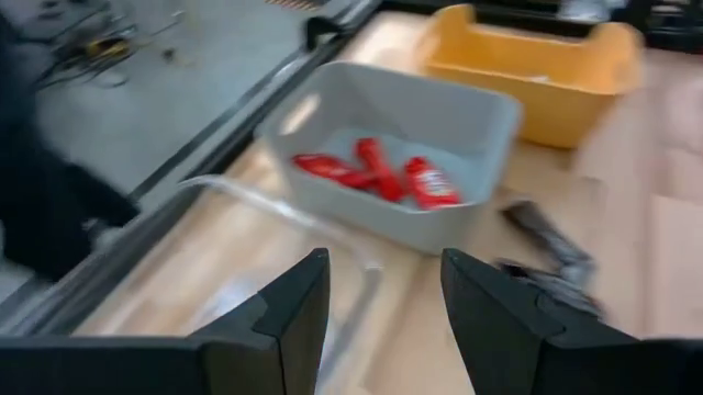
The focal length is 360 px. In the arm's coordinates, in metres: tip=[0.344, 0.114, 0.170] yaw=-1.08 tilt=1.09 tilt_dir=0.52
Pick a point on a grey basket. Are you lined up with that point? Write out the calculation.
Grey basket: at (450, 122)
Going straight down, the gripper lands: below the picture
Error right in the picture ≈ 0.076 m
Error up in the picture ≈ 0.231 m
Picture right, in the arm's axes = (cos(yaw), sin(yaw)) = (cos(-1.08), sin(-1.08)) = (0.471, -0.882)
Picture up, in the arm's axes = (-sin(yaw), cos(yaw)) = (0.882, 0.471)
Move = error right × picture right + error up × picture up = 0.076 × (0.471, -0.882) + 0.231 × (0.882, 0.471) = (0.240, 0.042) m
Target = tip + move = (0.344, 0.114) + (0.240, 0.042) = (0.584, 0.156) m
Distance to move = √(0.240² + 0.042²) = 0.244 m
Lined up (within 0.02 m)? 0.244 ≥ 0.02, so no
